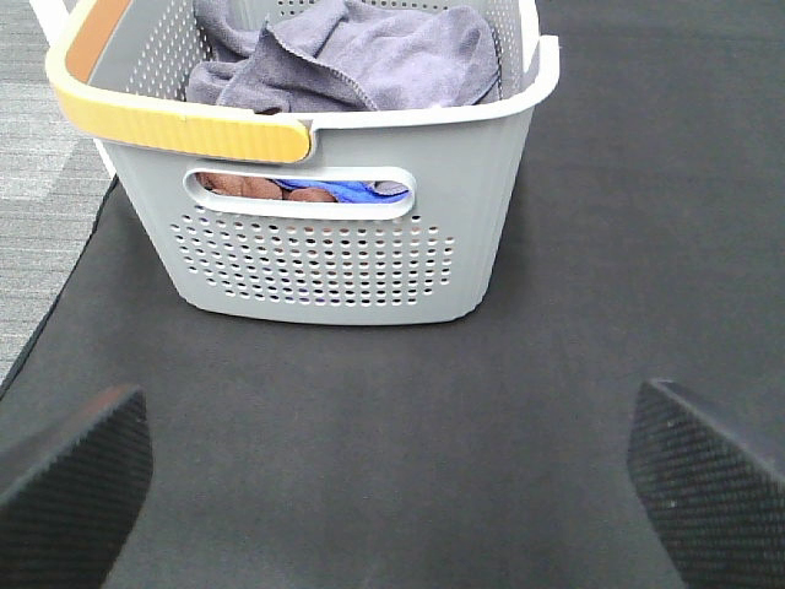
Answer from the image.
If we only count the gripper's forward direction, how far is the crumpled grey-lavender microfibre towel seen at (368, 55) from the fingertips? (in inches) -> The crumpled grey-lavender microfibre towel seen at (368, 55): 17.3 in.
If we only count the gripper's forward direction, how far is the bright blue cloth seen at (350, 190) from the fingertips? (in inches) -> The bright blue cloth seen at (350, 190): 12.6 in.
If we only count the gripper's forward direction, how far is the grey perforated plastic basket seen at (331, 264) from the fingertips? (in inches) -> The grey perforated plastic basket seen at (331, 264): 9.5 in.
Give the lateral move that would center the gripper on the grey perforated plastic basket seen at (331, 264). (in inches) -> Estimate: 1.3 in to the left.
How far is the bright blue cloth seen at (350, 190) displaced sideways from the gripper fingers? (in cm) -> My estimate is 2.4 cm to the left.
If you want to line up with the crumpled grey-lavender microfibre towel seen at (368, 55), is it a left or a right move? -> From what I can see, left.
